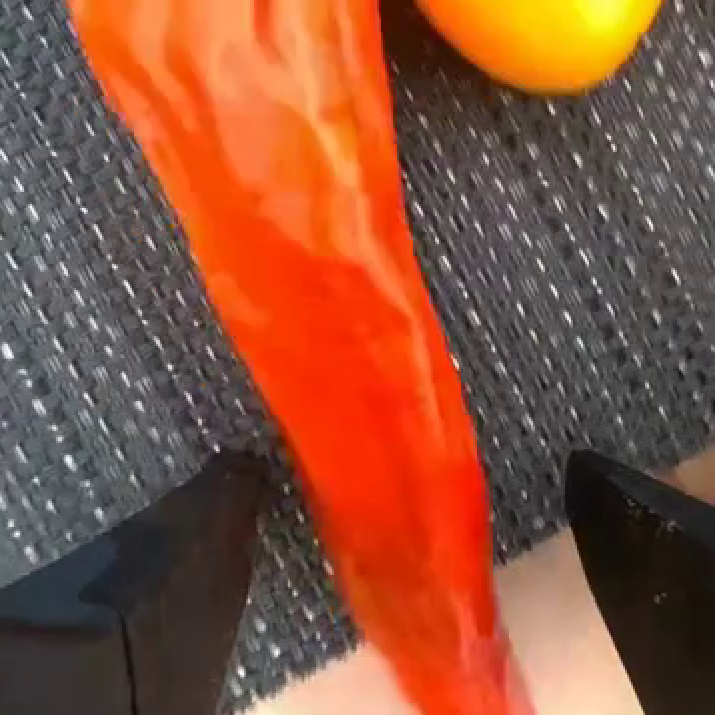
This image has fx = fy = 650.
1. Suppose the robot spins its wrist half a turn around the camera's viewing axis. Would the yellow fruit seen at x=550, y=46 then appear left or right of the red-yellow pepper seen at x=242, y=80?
left
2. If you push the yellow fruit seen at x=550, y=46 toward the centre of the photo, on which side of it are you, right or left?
right
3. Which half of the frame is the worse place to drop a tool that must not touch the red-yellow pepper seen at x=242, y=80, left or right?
left
